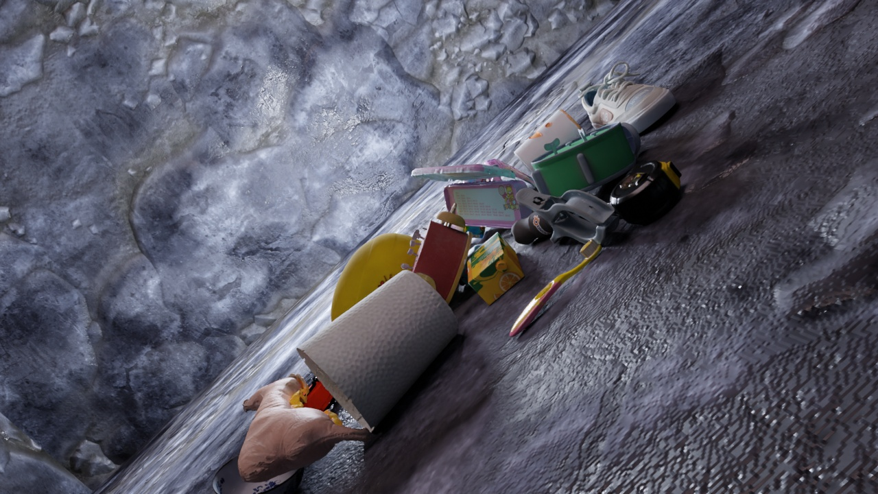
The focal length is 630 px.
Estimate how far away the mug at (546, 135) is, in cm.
105.8
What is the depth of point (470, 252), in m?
0.955
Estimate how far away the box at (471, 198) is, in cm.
99.8
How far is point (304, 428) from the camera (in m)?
0.784
